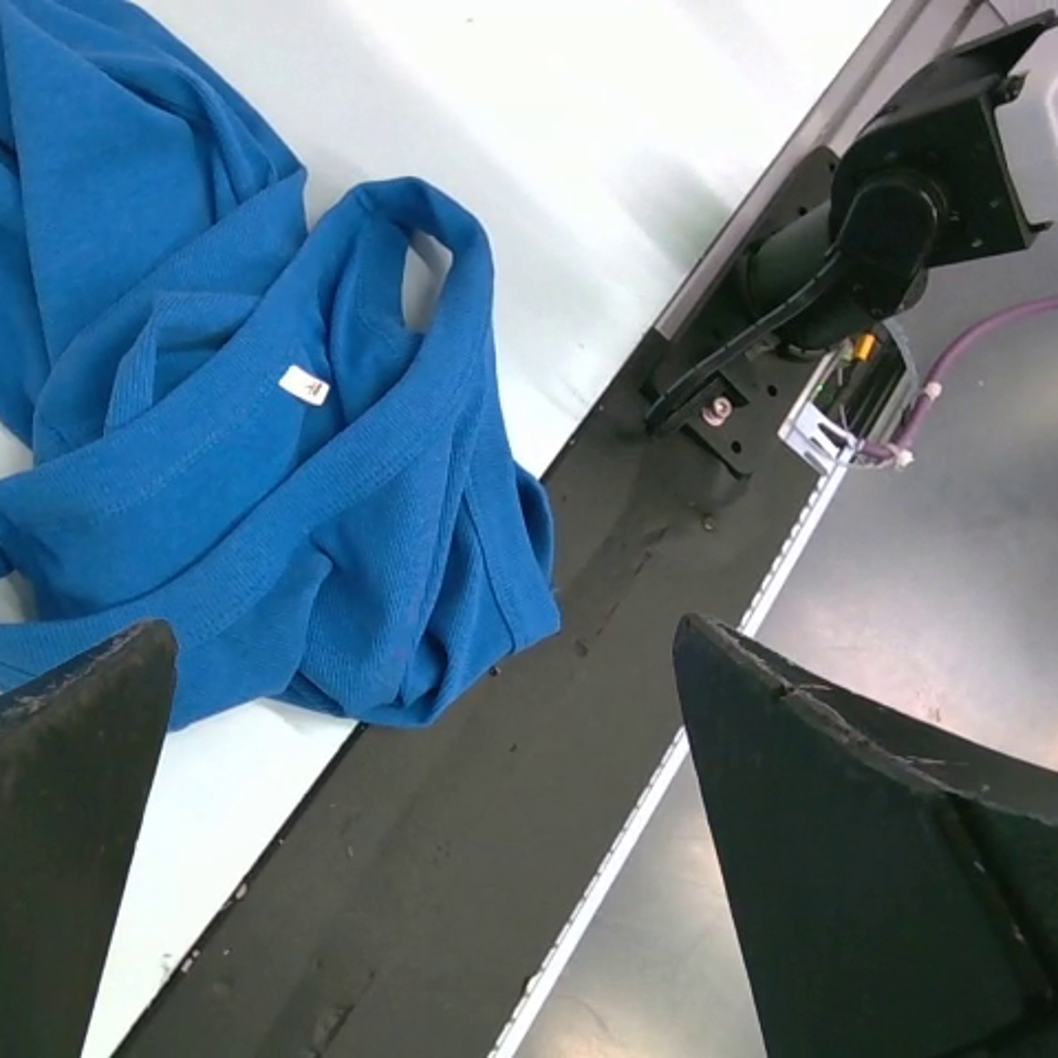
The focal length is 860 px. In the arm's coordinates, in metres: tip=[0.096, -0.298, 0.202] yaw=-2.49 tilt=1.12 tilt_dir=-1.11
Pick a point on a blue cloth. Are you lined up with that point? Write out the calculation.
Blue cloth: pixel (45, 188)
Going straight down, the gripper lands at: (262, 675)
Error right in the image ≈ -0.081 m
Error up in the image ≈ 0.158 m
Image right, in the arm's axes = (cos(yaw), sin(yaw)) = (cos(-2.49), sin(-2.49)) = (-0.795, -0.606)
Image up, in the arm's axes = (-sin(yaw), cos(yaw)) = (0.606, -0.795)
Move = error right * image right + error up * image up = -0.081 * (-0.795, -0.606) + 0.158 * (0.606, -0.795) = (0.160, -0.077) m
Goal = tip + move = (0.096, -0.298) + (0.160, -0.077) = (0.256, -0.375) m
Length of the move = sqrt(0.160^2 + (-0.077)^2) = 0.178 m
Lined up (within 0.02 m)? 0.178 >= 0.02, so no
